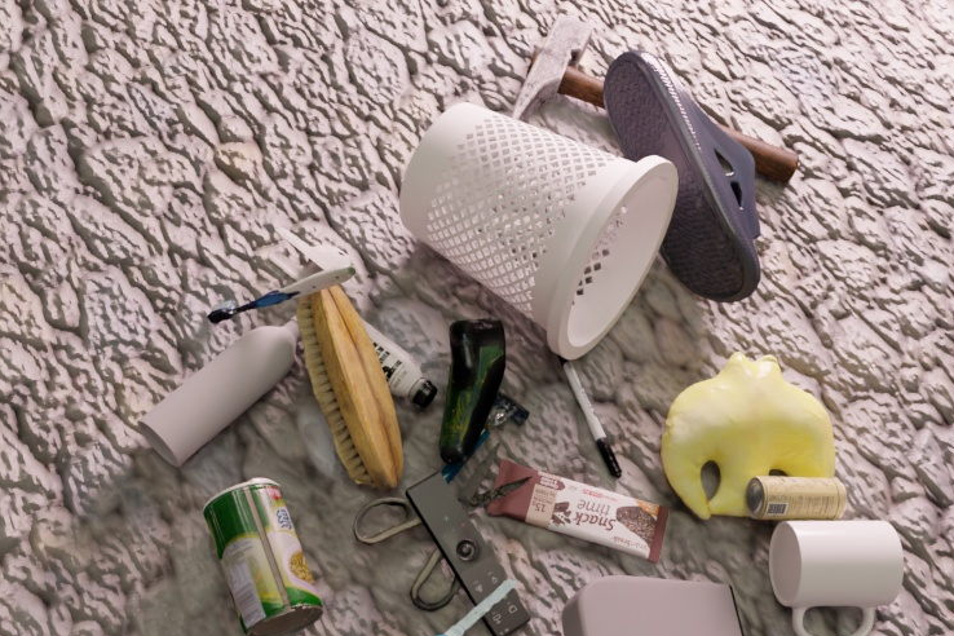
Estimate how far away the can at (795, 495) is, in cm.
104.2
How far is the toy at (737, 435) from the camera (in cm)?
107.9
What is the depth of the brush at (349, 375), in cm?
103.8
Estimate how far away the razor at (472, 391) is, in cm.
106.2
